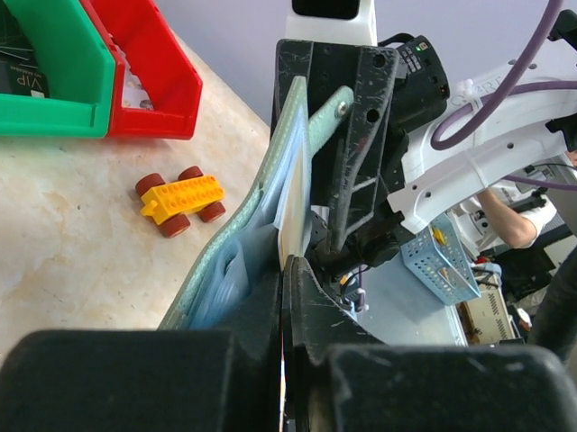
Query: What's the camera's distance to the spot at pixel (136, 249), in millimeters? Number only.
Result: 350
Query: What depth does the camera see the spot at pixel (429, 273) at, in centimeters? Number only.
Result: 88
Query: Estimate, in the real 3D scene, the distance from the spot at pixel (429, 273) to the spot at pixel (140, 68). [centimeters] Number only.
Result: 72
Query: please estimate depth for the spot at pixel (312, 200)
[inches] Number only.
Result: 10
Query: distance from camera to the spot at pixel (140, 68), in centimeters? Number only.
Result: 47
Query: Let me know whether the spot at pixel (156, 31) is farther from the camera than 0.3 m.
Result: yes
